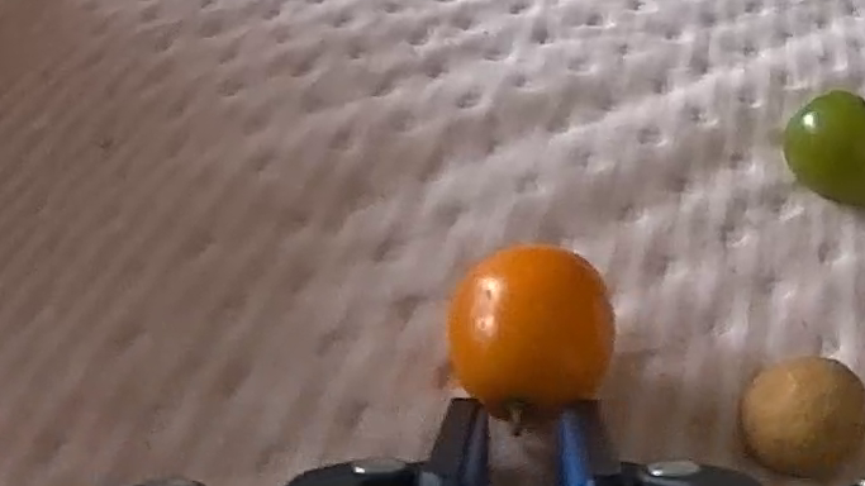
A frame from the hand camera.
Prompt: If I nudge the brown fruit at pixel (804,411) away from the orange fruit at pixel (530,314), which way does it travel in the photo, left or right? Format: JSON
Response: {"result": "right"}

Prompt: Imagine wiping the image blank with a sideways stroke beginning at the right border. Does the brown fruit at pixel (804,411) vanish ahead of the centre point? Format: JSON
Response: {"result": "yes"}

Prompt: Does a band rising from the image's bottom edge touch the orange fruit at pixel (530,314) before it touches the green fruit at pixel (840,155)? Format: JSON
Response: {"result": "yes"}

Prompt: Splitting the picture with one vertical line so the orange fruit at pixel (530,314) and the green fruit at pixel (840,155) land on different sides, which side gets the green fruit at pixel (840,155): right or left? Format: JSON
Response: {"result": "right"}

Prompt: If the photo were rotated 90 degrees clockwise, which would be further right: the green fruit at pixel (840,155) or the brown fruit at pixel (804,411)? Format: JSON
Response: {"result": "the green fruit"}

